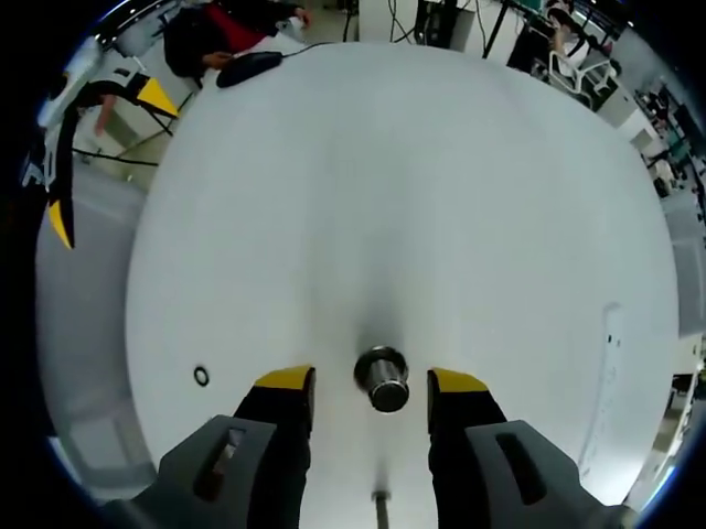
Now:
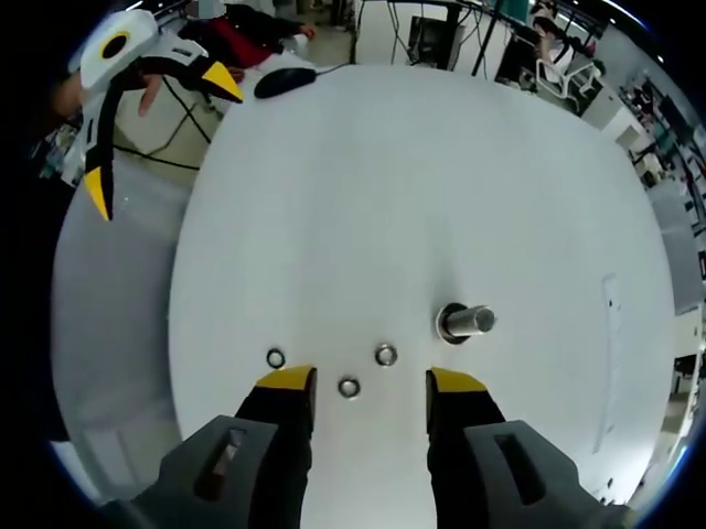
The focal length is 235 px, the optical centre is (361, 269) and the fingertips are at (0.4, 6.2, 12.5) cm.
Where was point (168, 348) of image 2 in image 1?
[125, 349]
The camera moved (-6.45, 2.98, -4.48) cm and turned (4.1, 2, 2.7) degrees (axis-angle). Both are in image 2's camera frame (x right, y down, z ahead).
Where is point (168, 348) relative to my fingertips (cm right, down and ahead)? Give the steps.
Same point in image 1: (125, 349)
Lens distortion: too large to triangulate
Depth by eye: about 18.7 cm
Right of the camera: about -21.9 cm
Down from the camera: about 9.0 cm
Offset = (right, down, depth) - fingertips = (-21.9, 9.0, 18.7) - (0.4, 6.2, 12.5) = (-22.3, 2.8, 6.2) cm
Is that point where the fingertips would close? no
